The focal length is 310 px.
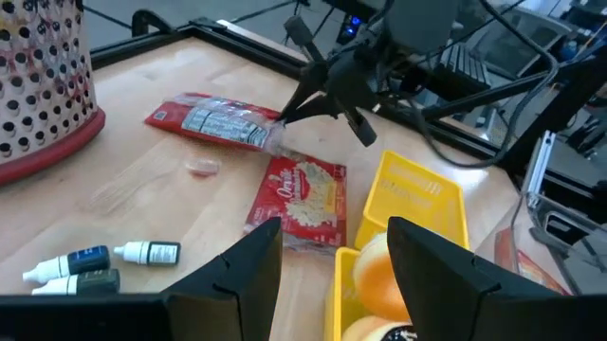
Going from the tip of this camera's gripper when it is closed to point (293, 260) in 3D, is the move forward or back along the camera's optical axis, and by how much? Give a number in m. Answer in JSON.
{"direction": "forward", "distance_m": 0.191}

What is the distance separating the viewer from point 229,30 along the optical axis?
683mm

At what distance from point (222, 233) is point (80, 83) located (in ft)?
0.623

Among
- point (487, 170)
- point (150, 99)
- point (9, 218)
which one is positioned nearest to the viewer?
point (9, 218)

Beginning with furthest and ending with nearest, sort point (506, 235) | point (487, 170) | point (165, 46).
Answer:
1. point (487, 170)
2. point (165, 46)
3. point (506, 235)

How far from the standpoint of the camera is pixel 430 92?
2.831ft

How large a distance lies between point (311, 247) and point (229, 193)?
0.108 metres

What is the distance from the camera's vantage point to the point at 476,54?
106.1 centimetres

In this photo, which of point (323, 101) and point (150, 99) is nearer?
point (323, 101)

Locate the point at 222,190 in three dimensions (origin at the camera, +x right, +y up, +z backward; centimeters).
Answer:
(-9.2, -1.9, -34.0)

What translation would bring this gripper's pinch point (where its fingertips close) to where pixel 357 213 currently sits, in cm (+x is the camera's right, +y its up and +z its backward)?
(5.4, -3.1, -27.5)

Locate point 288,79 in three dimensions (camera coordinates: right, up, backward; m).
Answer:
(-0.035, 0.195, -0.633)

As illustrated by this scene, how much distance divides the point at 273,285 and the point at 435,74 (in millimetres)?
847

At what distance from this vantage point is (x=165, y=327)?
1.45 inches

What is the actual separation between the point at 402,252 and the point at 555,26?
1.794m

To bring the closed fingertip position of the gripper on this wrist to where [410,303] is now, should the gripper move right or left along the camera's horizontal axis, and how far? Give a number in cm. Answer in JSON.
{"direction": "right", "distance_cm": 2.0}

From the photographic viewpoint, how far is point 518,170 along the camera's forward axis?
24.54 inches

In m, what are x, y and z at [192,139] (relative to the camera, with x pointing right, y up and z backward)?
(-0.144, 0.043, -0.387)

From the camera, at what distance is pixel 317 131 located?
50.8cm

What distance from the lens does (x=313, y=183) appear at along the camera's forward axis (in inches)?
14.96

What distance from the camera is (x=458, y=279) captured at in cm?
6.5

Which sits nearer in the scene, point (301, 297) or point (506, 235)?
point (301, 297)

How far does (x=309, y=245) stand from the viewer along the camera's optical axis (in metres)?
0.321

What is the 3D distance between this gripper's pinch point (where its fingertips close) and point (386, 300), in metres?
0.155

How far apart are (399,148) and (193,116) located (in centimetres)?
36.0

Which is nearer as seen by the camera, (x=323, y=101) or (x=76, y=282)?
(x=76, y=282)

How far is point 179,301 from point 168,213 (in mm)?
283
